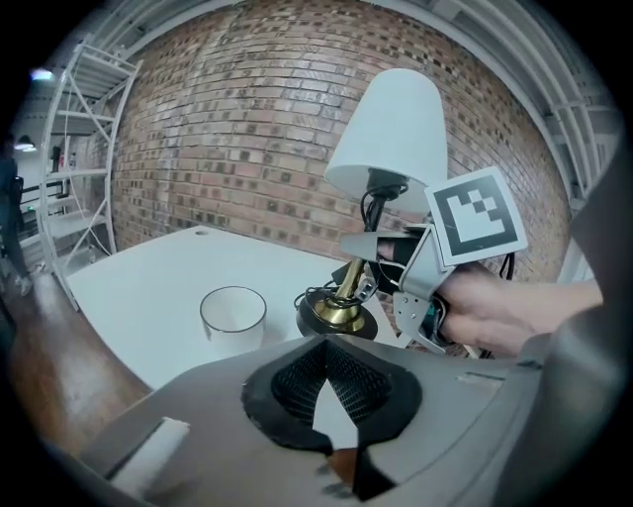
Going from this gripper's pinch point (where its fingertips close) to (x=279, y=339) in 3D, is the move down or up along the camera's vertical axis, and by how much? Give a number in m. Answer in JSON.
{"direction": "down", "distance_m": 0.090}

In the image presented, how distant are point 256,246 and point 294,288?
29.3cm

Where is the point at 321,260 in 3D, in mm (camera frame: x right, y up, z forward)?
(10, -27, 608)

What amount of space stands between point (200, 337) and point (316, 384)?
0.210 metres

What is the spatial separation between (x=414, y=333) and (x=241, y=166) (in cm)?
74.0

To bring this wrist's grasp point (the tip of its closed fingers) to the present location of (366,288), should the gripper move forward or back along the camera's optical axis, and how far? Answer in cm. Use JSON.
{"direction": "forward", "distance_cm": 7.8}

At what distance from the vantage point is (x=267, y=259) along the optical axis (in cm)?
49.4

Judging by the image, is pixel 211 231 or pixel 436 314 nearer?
pixel 436 314

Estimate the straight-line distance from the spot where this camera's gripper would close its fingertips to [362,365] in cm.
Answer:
4.6

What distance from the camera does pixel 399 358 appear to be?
71 mm

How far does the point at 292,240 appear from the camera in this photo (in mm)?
639

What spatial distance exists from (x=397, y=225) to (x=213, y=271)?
27.09 inches

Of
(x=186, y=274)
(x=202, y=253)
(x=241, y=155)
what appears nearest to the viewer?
(x=186, y=274)

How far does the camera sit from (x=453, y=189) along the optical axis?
0.274 ft

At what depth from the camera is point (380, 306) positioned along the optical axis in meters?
0.403

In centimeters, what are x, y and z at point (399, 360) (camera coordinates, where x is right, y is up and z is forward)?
(4.5, -6.1, 6.9)

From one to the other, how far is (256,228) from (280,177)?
9.39 inches

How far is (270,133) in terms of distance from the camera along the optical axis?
490mm

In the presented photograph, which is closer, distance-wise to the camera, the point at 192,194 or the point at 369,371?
the point at 369,371

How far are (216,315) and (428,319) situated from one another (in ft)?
0.798

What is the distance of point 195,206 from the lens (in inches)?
23.33

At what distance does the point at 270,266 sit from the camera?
0.454 metres

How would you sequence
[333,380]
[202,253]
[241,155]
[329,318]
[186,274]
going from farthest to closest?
[241,155] → [202,253] → [186,274] → [329,318] → [333,380]

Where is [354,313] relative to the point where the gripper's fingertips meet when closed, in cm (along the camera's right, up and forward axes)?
(4.6, -3.8, 10.9)

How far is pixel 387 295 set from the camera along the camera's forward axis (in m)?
0.715

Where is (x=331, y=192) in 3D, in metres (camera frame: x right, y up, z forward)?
(0.049, 0.246, 0.568)

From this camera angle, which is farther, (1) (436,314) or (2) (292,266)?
(2) (292,266)
